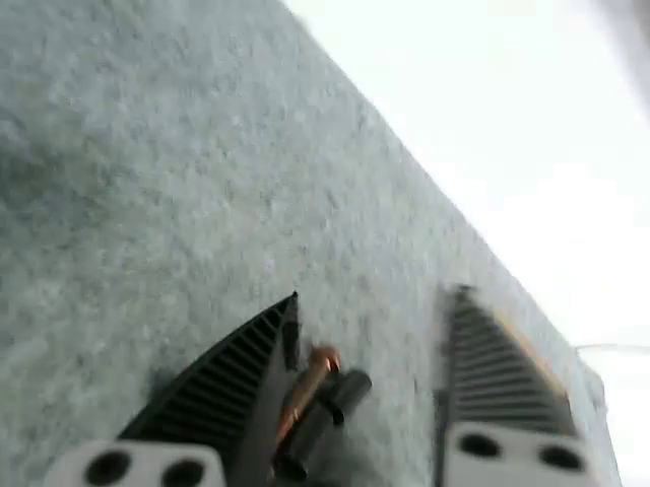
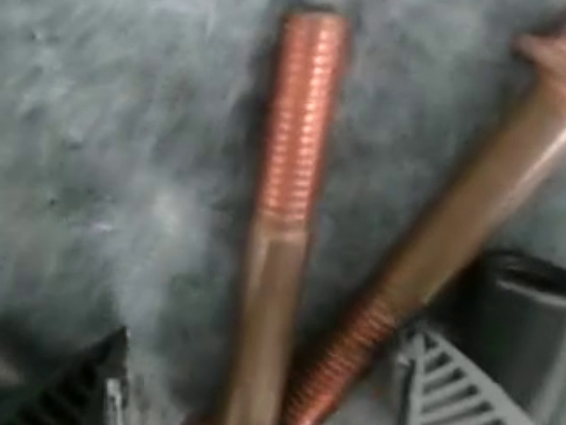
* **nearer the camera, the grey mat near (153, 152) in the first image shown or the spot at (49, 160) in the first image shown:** spot at (49, 160) in the first image shown
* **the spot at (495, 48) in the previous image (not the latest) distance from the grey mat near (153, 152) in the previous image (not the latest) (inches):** 13.4
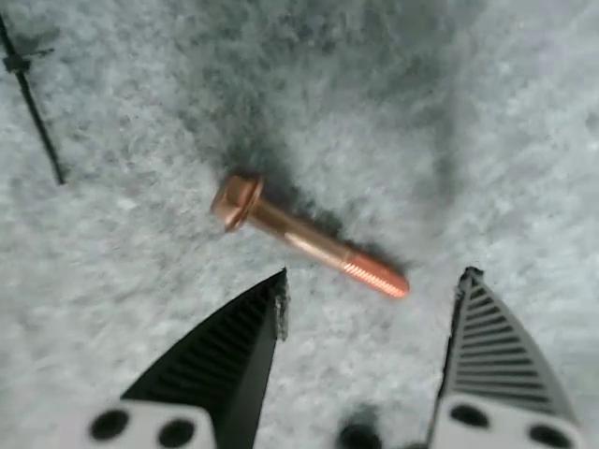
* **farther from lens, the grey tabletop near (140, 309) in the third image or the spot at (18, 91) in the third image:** grey tabletop near (140, 309) in the third image
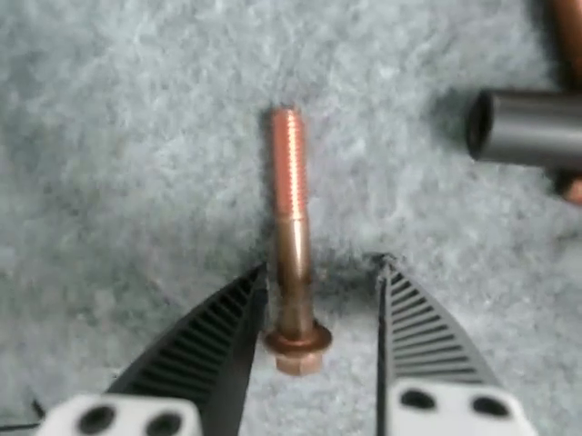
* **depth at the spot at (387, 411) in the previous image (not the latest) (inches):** 7.0
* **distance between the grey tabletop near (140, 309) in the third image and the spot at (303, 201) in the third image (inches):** 2.7
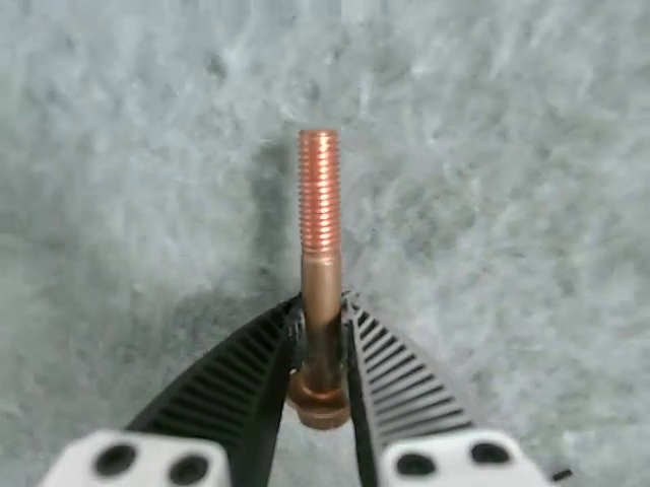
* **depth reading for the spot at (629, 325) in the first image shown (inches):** 26.8
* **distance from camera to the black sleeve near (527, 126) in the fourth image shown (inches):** 3.9
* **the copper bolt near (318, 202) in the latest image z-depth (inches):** 4.3
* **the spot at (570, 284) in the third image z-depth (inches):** 6.7
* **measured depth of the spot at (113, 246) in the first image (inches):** 8.0
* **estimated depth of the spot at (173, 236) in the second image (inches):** 4.6
